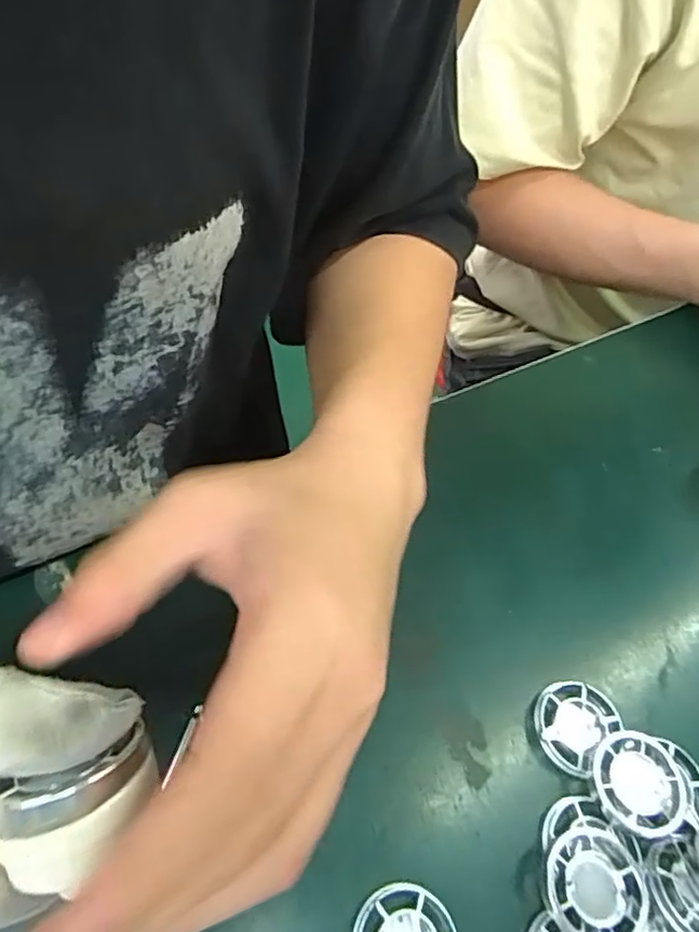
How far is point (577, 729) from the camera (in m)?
0.286
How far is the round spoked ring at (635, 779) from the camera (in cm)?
27.2
